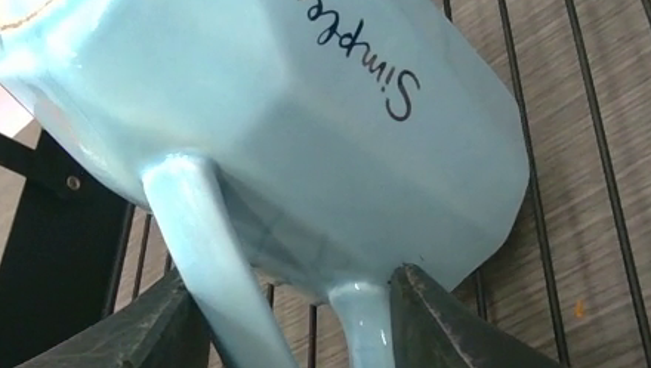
camera-nearest of the spot at pixel (9,189) and the spot at pixel (358,95)	the spot at pixel (358,95)
larger camera distance the spot at pixel (474,241) or the spot at pixel (79,225)	the spot at pixel (79,225)
Distance (the spot at pixel (31,311), the spot at pixel (474,241))	6.3 inches
the spot at pixel (644,222) distance from lens	6.5 inches
the spot at pixel (31,311) depth estimate	8.7 inches
camera range to the spot at pixel (105,212)	10.2 inches
